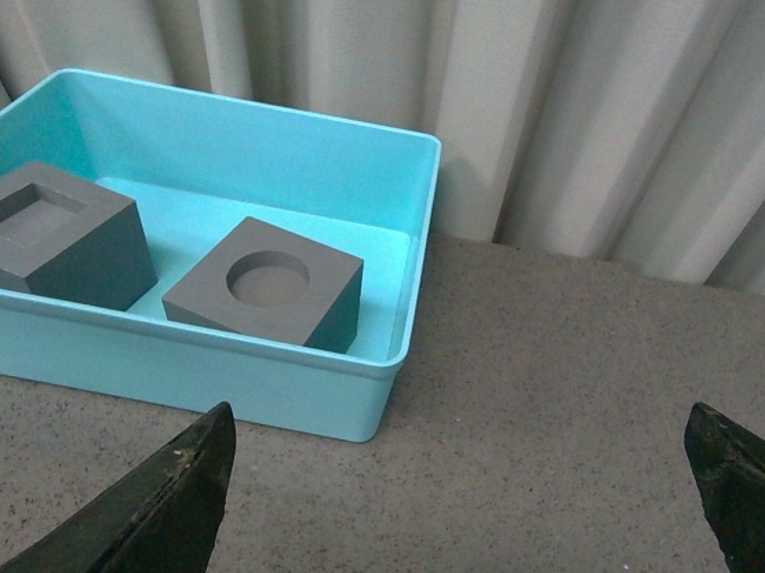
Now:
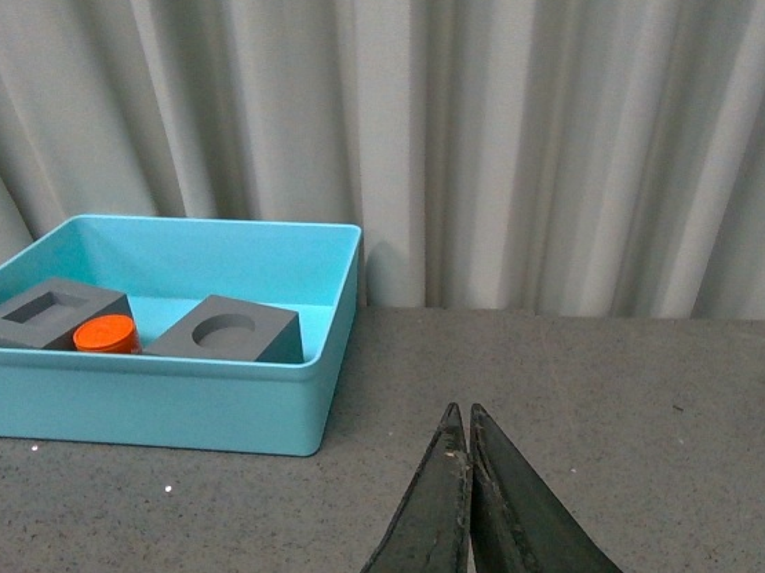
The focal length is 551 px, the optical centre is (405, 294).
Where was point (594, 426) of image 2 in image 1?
hidden
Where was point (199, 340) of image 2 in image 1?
[233, 285]
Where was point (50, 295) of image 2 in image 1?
[33, 188]
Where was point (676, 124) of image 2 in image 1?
out of view
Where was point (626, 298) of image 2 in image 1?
[727, 262]
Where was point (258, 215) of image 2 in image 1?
[305, 98]
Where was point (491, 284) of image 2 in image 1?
[581, 228]
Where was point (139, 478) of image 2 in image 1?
[154, 450]
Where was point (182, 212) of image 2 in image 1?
[207, 79]
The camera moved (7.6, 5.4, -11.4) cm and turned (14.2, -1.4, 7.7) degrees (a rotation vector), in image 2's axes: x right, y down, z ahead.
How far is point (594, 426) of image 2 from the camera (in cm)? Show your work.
Match in image 1: hidden, so can't triangulate
Estimated depth ≈ 47.0 cm
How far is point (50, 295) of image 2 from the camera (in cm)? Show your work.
Match in image 1: (33, 188)
Lens distortion: small
Without the rotation = (33, 188) rotated by (-14.2, 1.4, -7.7) degrees = (53, 375)
Parallax in y = 375 − 295 = 80 px
Pixels from centre = 375 − 294 = 81 px
Depth = (focal length × move down − pixels from centre × move ahead) / parallax = (551 × 5.4 − 81 × (-11.4)) / 80 = (2975.4 − (-923.4)) / 80 = 3898.8 / 80 = 48.7 cm
